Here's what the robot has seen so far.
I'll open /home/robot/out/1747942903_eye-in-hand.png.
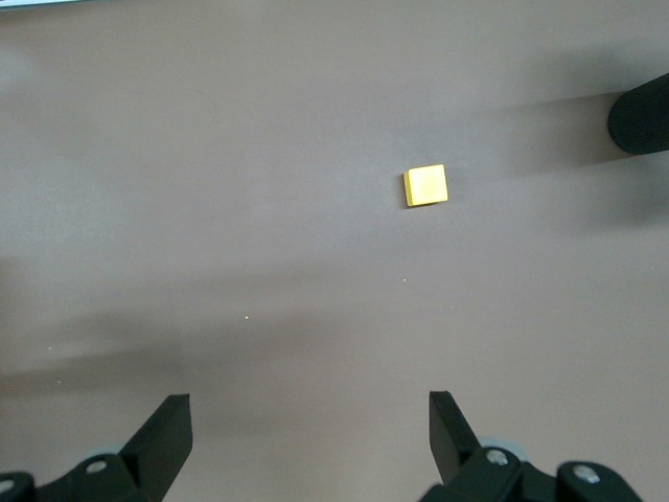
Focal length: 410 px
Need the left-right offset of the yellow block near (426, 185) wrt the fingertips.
13.7 centimetres right.
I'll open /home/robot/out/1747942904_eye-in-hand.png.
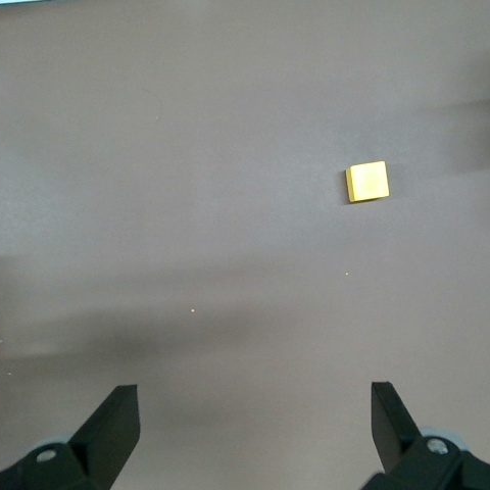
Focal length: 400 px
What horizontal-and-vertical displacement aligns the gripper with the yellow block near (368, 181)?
13.6 centimetres right / 10.5 centimetres up.
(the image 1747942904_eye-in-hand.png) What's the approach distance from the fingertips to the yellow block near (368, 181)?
40.2 centimetres.
